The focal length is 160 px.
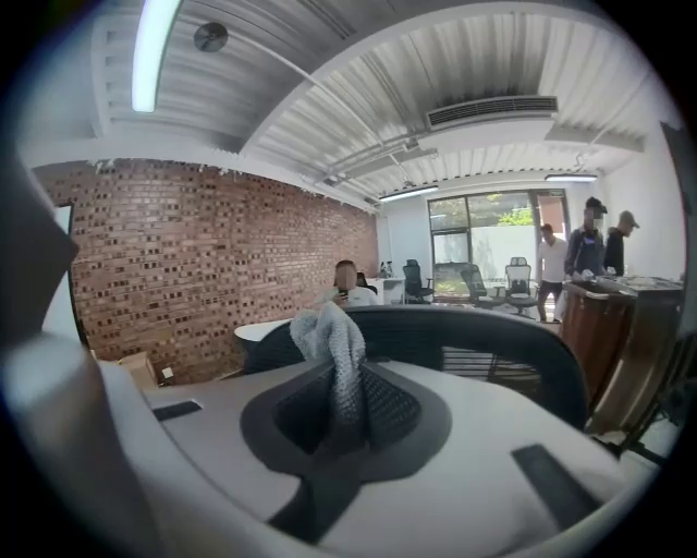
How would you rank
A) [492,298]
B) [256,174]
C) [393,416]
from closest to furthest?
1. [393,416]
2. [256,174]
3. [492,298]

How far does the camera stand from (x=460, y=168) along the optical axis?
2.224 metres

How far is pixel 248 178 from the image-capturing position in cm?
153.3

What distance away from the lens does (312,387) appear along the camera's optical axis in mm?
70

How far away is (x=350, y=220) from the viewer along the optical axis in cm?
312.6

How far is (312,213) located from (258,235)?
94.6 cm

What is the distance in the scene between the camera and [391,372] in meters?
0.075

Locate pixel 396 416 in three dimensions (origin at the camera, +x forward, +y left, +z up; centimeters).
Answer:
(6.4, -2.3, -6.7)

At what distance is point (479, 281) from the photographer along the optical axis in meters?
2.430

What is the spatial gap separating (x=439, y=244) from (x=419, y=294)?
118.3 cm

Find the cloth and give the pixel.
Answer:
(331, 349)

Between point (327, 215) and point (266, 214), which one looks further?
point (327, 215)

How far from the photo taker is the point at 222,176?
4.237 feet

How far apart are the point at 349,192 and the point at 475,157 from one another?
231.1 centimetres

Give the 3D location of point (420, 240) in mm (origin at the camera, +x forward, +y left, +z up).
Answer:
(3400, -1554, 853)

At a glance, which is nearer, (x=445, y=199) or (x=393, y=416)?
(x=393, y=416)

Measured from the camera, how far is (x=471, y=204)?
2757 mm

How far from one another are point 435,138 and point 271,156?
6.460ft
